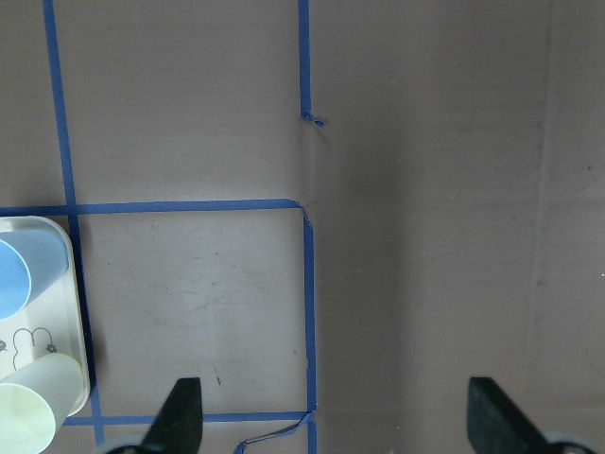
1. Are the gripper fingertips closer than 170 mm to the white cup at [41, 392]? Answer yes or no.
No.
